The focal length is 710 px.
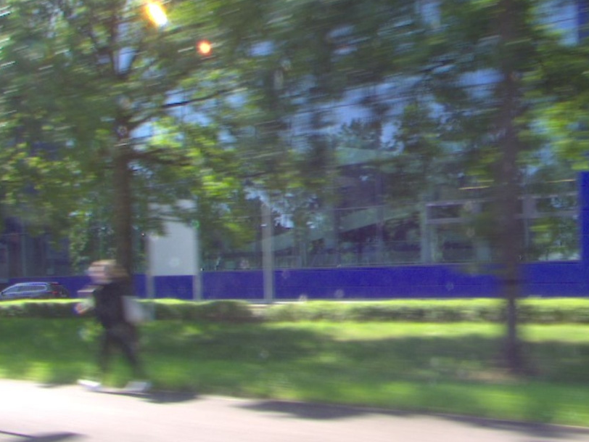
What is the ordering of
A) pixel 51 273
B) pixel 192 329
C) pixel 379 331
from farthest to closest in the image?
pixel 51 273
pixel 192 329
pixel 379 331

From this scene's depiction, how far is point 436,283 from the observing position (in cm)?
3422

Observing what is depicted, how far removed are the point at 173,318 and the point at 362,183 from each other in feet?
108

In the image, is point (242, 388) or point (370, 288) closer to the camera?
point (242, 388)

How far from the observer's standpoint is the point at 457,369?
11210mm

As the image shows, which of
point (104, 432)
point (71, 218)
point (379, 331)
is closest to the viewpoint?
point (104, 432)

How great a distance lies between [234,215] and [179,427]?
12.2m

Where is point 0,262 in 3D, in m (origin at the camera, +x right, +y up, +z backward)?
(-20.31, -3.00, -54.08)

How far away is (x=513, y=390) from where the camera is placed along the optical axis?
310 inches

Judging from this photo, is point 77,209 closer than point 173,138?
No

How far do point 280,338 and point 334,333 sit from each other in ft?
4.95

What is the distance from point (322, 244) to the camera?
64483mm

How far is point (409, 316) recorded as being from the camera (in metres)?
19.3

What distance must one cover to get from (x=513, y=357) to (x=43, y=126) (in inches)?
613

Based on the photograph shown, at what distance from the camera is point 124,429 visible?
23.3 ft

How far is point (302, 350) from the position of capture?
49.4ft

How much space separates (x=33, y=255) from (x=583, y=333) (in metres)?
51.6

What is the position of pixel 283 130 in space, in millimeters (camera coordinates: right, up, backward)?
(-104, 1084, -9256)

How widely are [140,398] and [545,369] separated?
552 cm

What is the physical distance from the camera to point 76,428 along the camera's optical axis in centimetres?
723

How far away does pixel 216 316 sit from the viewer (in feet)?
78.3

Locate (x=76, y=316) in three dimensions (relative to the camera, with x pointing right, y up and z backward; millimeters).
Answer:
(-7809, -3396, -27469)

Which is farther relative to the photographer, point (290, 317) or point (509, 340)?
point (290, 317)
